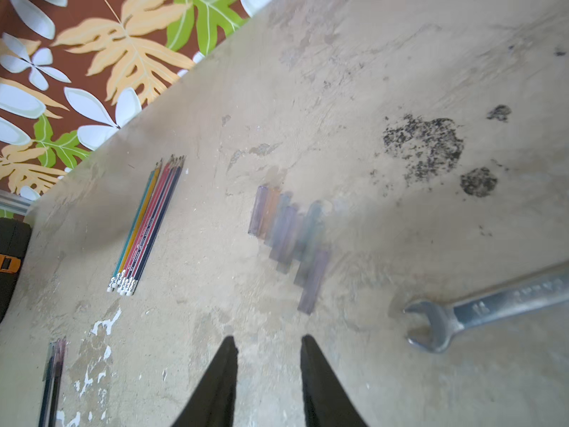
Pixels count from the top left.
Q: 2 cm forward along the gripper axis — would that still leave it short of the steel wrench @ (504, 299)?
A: yes
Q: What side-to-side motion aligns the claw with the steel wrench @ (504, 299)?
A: right: 12.6 cm
